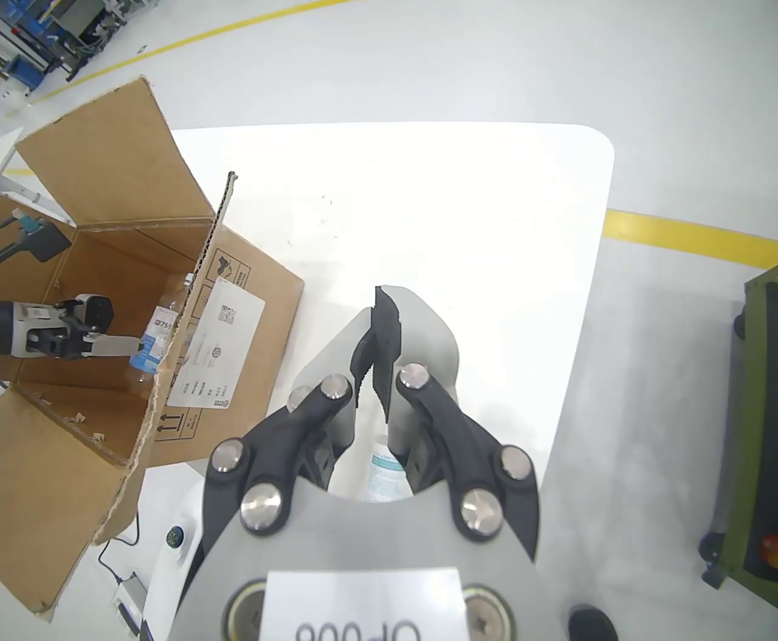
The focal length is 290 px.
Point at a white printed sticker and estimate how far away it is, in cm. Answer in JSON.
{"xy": [217, 352], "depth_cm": 29.6}
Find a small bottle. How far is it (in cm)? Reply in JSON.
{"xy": [155, 341], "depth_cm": 40.9}
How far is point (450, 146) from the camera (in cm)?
40.8
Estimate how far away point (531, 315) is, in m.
0.31
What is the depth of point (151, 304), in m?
0.51
